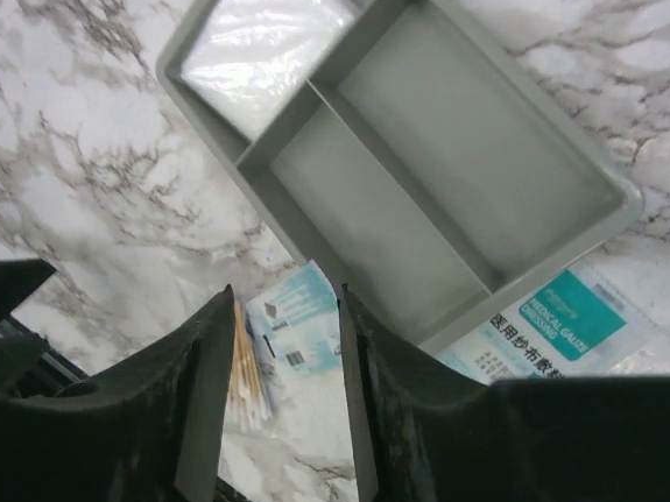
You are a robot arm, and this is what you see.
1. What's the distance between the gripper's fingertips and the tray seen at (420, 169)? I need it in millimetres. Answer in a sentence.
The distance from the fingertips to the tray is 134 mm.
